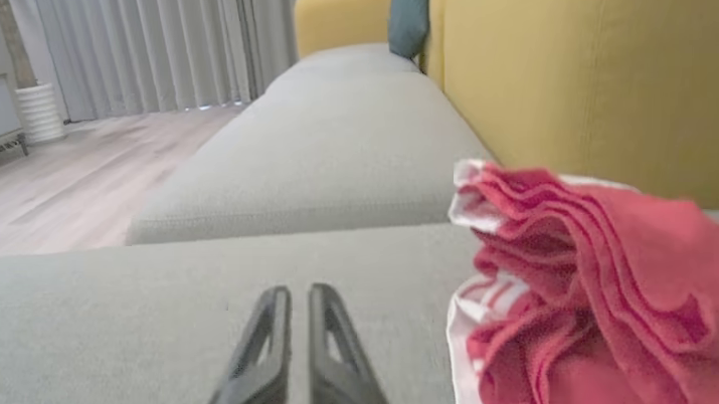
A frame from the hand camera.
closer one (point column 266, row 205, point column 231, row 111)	Point column 266, row 205
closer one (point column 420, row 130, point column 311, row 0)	Point column 420, row 130
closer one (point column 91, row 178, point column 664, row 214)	Point column 664, row 214
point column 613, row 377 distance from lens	20.3cm
